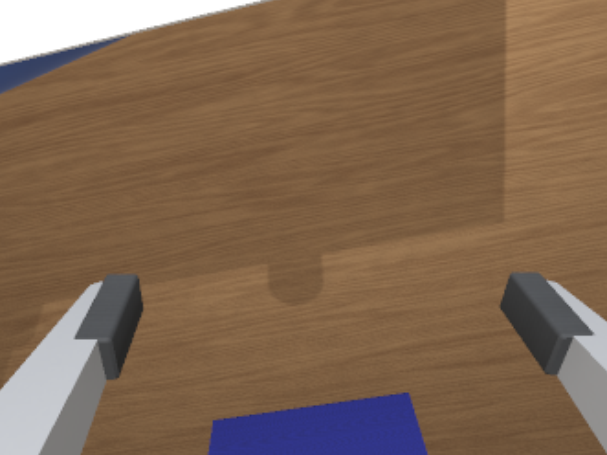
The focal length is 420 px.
In this image, the depth of the spot at (x=327, y=290) is roughly 54 inches.
In this image, the depth of the spot at (x=4, y=109) is roughly 39 inches.
In this image, the depth of the spot at (x=195, y=61) is roughly 37 inches.
In this image, the depth of the spot at (x=175, y=52) is roughly 37 inches.
In this image, the depth of the spot at (x=250, y=24) is roughly 36 inches.
In this image, the depth of the spot at (x=342, y=454) is roughly 59 inches.
In this image, the depth of the spot at (x=151, y=347) is roughly 57 inches.
